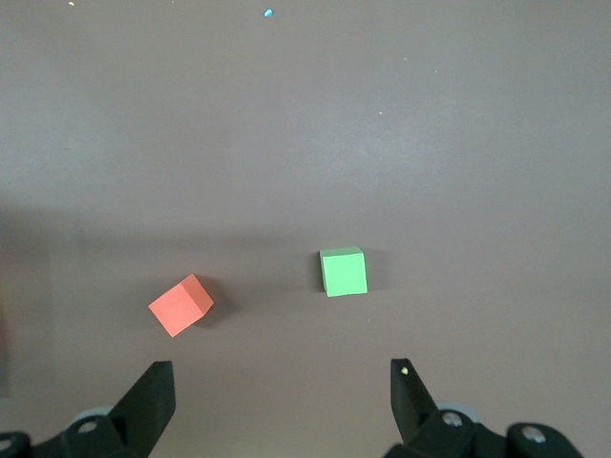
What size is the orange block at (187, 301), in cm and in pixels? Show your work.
Actual size ≈ 7.9 cm
Edge pixels: (160, 321), (204, 290)
Apparent size = √((204 - 160)² + (321 - 290)²) = 54 px
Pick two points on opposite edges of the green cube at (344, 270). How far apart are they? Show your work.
Actual size ≈ 6.0 cm
Edge pixels: (323, 273), (365, 269)
Apparent size = √((365 - 323)² + (273 - 269)²) = 42 px
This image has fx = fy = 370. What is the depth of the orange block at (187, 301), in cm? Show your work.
Depth = focal length × actual size / apparent size = 370 × 7.9 / 54 = 54.1 cm
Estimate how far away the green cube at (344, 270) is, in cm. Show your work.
Depth = focal length × actual size / apparent size = 370 × 6.0 / 42 = 52.9 cm
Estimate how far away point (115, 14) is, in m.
0.541
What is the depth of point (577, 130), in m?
0.563
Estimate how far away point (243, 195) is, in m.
0.576
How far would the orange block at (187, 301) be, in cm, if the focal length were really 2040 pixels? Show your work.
Depth = focal length × actual size / apparent size = 2040 × 7.9 / 54 = 298.4 cm
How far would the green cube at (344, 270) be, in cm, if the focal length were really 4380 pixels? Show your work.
Depth = focal length × actual size / apparent size = 4380 × 6.0 / 42 = 625.7 cm
